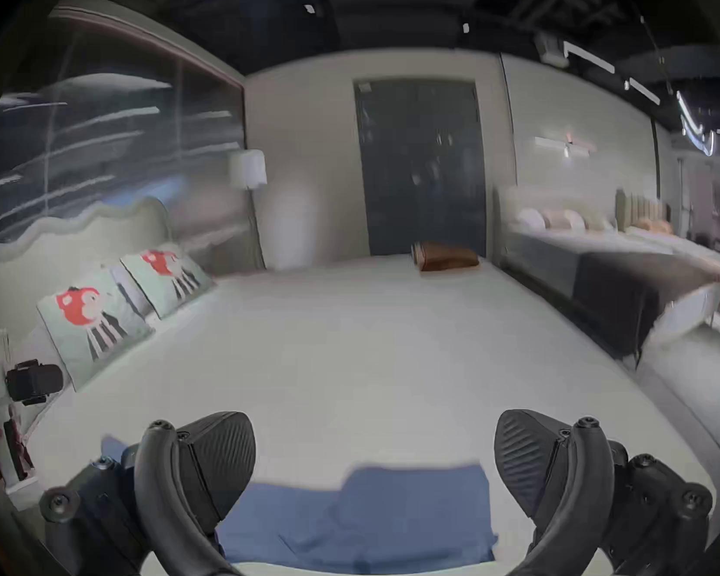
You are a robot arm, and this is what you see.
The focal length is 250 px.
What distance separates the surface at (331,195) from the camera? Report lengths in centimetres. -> The camera is 275.0 cm from the surface at (331,195).
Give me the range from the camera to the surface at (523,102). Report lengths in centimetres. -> I'd say 208.1 cm.
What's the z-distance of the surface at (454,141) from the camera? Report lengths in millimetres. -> Roughly 2428 mm.
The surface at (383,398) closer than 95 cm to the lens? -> yes
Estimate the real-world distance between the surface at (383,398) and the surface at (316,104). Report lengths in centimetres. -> About 313.1 cm, straight-line.
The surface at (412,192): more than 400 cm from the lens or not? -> no
